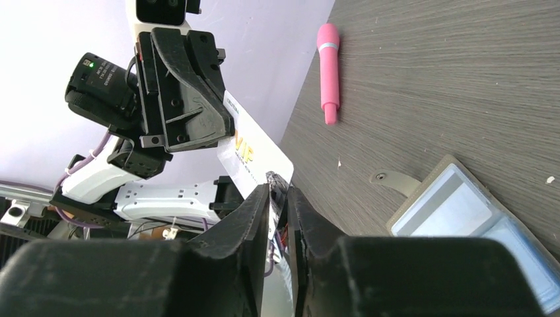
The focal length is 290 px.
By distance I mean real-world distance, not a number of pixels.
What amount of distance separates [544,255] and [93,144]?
0.837 meters

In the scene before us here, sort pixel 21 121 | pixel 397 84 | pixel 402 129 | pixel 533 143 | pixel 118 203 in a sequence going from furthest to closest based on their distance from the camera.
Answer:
pixel 21 121
pixel 118 203
pixel 397 84
pixel 402 129
pixel 533 143

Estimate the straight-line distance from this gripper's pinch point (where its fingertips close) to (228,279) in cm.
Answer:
10.0

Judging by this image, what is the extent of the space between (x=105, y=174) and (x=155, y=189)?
12.1 cm

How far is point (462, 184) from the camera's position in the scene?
239 millimetres

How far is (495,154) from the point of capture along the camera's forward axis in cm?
23.0

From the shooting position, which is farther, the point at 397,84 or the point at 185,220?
the point at 185,220

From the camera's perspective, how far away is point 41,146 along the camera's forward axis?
0.687 metres

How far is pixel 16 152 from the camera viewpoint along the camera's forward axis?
2.231 feet

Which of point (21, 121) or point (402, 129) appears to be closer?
point (402, 129)

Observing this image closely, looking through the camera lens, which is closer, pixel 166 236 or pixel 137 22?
pixel 137 22

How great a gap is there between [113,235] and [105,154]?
280mm

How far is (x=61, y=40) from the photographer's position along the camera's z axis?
24.55 inches

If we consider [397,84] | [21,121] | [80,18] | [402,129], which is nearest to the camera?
[402,129]

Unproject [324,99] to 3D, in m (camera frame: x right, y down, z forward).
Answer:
(0.075, -0.106, 0.501)

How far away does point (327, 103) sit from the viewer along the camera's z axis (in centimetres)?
49.5

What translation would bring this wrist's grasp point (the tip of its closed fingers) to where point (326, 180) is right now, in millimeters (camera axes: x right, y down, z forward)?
(78, 18, 326)

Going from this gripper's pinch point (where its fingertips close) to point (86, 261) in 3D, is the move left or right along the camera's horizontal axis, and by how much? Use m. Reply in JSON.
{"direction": "left", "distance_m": 0.019}

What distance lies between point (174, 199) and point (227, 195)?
9.7 cm

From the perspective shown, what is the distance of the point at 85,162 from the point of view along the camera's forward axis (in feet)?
1.421

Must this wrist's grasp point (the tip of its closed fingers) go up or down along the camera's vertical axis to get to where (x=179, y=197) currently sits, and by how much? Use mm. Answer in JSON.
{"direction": "down", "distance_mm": 50}

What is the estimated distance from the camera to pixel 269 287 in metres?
0.559

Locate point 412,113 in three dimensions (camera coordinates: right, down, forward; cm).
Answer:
(15.3, -5.4, 33.2)

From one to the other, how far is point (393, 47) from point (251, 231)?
40.1cm

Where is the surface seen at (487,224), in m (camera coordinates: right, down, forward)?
(0.152, 0.048, 0.210)

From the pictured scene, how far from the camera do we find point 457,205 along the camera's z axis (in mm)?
237

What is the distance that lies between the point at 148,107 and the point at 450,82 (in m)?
0.294
